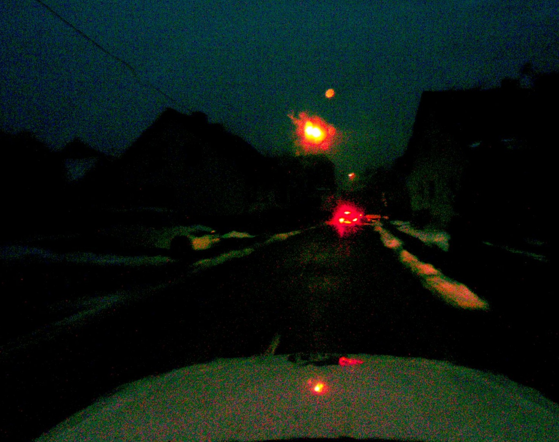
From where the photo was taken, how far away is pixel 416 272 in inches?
335

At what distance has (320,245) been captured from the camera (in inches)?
643

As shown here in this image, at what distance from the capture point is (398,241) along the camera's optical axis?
1557cm

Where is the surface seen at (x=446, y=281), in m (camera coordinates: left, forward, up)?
(-3.01, 6.41, -1.07)

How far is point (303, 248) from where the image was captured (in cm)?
1524

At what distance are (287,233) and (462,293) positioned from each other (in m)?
18.8

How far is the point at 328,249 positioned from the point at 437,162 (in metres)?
12.3

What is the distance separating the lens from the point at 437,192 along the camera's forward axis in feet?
74.5

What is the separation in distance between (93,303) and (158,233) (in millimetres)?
7232

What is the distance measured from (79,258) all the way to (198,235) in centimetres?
370

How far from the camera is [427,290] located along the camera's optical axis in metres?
6.83

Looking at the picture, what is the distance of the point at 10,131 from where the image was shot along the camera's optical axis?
14861 mm

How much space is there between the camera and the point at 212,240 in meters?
13.8

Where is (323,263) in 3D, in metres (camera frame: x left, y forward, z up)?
(-1.33, 10.85, -1.24)

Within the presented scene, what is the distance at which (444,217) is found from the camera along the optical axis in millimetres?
21991

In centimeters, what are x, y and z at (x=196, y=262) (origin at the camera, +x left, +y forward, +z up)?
(240, 1134, -121)
